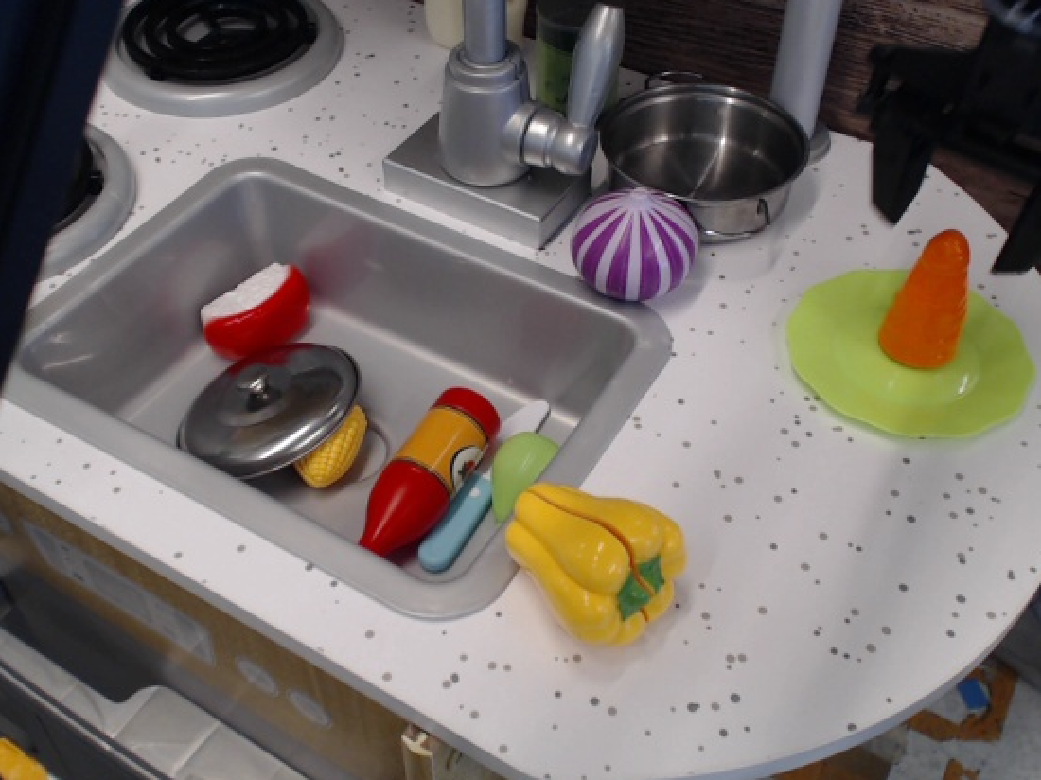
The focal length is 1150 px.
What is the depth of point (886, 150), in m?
0.434
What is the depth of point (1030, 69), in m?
0.380
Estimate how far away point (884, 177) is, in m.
0.444
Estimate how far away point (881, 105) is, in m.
0.433
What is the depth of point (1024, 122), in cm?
39.5
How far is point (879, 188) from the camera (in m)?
0.450
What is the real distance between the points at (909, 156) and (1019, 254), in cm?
5.5
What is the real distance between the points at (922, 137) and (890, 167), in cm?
1.6
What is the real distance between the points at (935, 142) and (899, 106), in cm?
2.0
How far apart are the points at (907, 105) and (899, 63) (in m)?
0.016
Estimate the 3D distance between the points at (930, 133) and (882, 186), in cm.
2.8
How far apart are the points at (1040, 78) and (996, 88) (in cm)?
1.5
